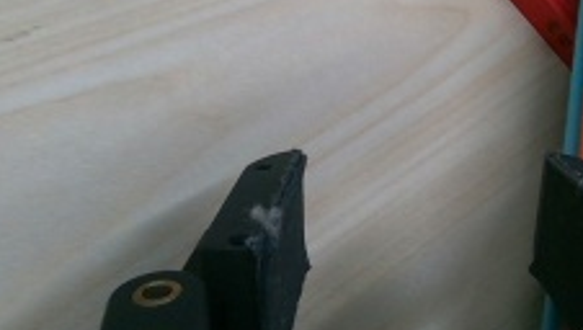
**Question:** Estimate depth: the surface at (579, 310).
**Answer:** Roughly 7.9 centimetres.

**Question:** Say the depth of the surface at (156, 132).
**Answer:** About 13.1 centimetres from the camera.

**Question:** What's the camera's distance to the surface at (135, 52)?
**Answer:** About 13.8 centimetres.

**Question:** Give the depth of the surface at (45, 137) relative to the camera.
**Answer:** Maybe 12.7 centimetres.

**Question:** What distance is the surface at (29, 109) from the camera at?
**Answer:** It's about 12.8 centimetres away.

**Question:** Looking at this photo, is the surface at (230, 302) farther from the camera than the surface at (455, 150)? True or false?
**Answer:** False

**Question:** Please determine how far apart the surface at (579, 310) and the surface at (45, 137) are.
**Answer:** About 10.9 centimetres, straight-line.

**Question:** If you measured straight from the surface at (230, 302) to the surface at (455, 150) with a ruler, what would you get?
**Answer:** I'd say 8.8 centimetres.

